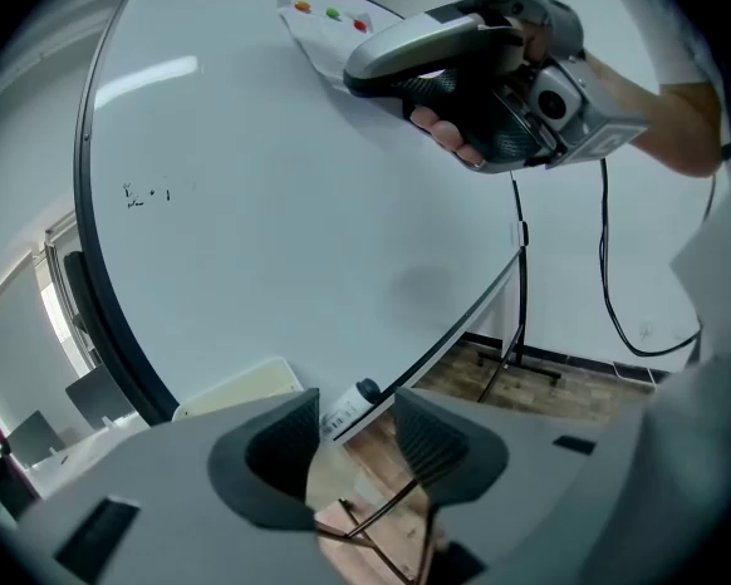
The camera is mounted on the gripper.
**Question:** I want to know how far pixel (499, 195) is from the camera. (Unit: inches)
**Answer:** 21.3

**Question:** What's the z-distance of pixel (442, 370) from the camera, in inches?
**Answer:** 50.7

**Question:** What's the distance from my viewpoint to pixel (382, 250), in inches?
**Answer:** 9.6

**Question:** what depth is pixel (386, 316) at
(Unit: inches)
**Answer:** 10.2

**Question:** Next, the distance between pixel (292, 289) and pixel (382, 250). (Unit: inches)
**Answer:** 5.0

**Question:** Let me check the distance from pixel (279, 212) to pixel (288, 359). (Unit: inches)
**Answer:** 5.9

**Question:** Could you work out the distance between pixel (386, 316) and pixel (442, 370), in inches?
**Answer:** 50.5

